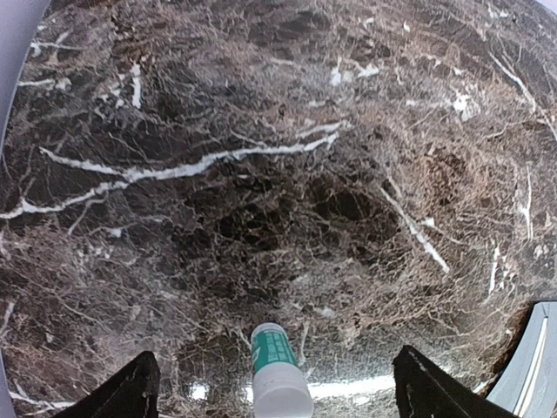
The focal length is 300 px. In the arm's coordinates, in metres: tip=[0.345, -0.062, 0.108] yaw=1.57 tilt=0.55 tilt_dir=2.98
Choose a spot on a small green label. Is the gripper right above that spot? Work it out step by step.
Small green label: at (271, 347)
Going straight down, the gripper lands at: (263, 313)
Gap right in the image ≈ 0.002 m
Gap up in the image ≈ -0.008 m
Image right, in the arm's axes = (cos(yaw), sin(yaw)) = (cos(1.57), sin(1.57)) = (0.001, 1.000)
Image up, in the arm's axes = (-sin(yaw), cos(yaw)) = (-1.000, 0.001)
Move = gap right × image right + gap up × image up = 0.002 × (0.001, 1.000) + (-0.008) × (-1.000, 0.001) = (0.008, 0.002) m
Goal = tip + move = (0.345, -0.062) + (0.008, 0.002) = (0.353, -0.060) m
Length of the move = √(0.008² + 0.002²) = 0.008 m
Lined up (within 0.02 m)? 0.008 < 0.02, so yes
